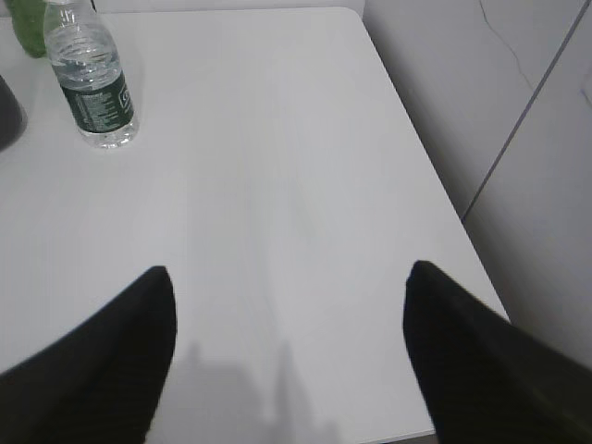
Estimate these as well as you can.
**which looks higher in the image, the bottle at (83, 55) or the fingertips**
the bottle at (83, 55)

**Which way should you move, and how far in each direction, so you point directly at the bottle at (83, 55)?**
left 17.4cm, then up 2.8cm

